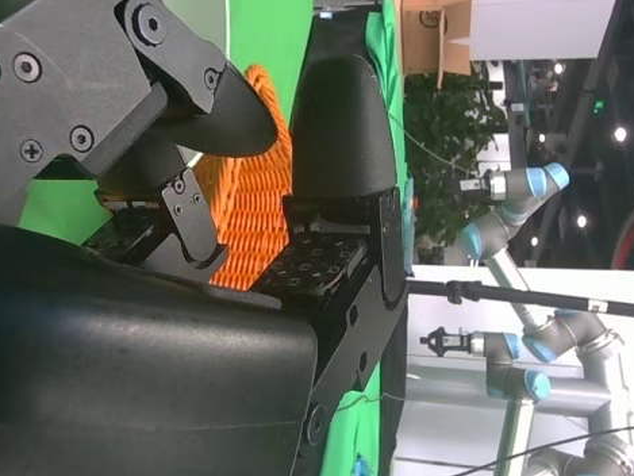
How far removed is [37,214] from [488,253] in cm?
155.0

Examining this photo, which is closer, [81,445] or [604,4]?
[81,445]

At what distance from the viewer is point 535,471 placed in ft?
5.065

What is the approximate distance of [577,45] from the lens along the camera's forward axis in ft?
8.478

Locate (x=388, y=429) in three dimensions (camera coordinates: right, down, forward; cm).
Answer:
(16.9, 44.9, 126.2)

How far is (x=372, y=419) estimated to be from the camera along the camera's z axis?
3.488ft

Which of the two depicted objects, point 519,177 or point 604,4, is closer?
point 519,177

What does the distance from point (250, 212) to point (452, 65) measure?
220.8cm

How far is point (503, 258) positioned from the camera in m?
1.680

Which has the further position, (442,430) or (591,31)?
(591,31)

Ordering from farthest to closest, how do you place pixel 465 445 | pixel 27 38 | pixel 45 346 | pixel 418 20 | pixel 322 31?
pixel 418 20 → pixel 465 445 → pixel 322 31 → pixel 27 38 → pixel 45 346

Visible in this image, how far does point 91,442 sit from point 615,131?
6058 mm

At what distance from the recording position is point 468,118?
4.480 metres

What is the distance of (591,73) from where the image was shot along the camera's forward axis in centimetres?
521.3

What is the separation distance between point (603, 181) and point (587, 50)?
3.216m

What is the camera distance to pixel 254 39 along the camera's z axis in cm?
63.5

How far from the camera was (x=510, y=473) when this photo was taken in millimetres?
1345

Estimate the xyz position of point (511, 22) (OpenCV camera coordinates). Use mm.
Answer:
(962, -1065, 2506)

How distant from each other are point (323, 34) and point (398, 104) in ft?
0.968

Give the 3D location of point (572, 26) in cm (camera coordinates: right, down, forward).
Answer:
(126.1, -104.3, 249.4)

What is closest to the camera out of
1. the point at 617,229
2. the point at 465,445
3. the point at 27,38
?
the point at 27,38

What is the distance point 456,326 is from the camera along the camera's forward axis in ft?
6.687

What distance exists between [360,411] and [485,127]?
13.556 ft
